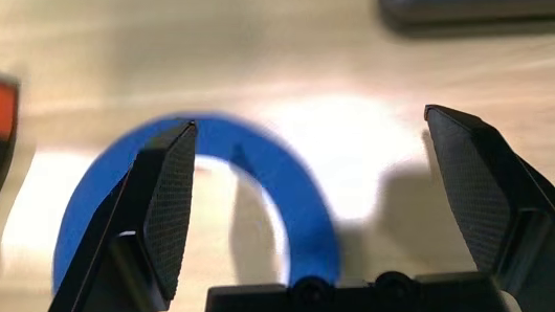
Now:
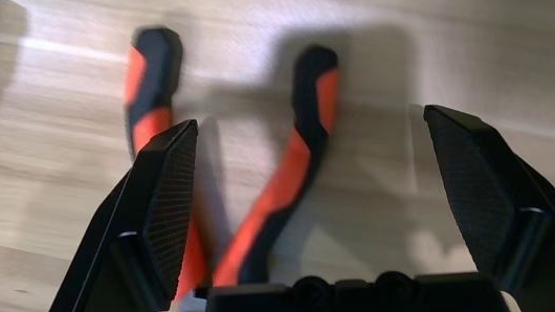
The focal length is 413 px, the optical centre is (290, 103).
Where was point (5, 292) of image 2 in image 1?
out of view
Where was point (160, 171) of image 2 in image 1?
on the gripper
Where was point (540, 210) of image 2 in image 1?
on the gripper
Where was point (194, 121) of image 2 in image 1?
on the gripper
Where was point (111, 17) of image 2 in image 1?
out of view
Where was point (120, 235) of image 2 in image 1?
on the gripper
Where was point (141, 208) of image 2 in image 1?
on the gripper
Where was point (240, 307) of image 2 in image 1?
on the gripper
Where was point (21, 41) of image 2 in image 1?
out of view
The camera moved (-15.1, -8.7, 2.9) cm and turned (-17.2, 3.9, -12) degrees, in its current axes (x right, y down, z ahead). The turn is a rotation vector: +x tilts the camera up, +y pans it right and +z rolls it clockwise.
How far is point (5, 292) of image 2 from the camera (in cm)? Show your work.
In image 1: out of view, so can't triangulate
Estimated depth ~ 15.9 cm
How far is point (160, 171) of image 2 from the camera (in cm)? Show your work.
In image 1: it moves with the camera, so can't triangulate
Estimated depth ~ 9.6 cm
